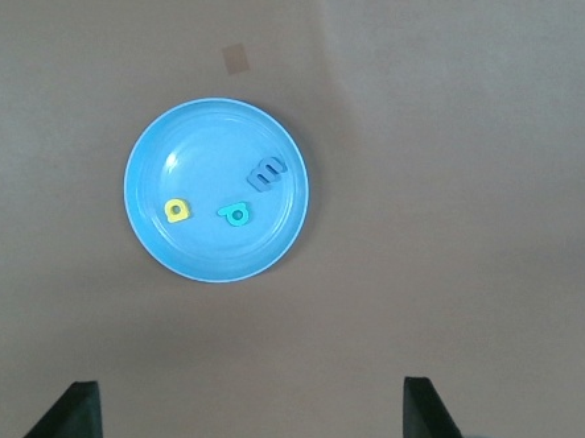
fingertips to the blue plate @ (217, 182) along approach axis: 40.7cm
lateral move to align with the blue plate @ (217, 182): left 6.7cm
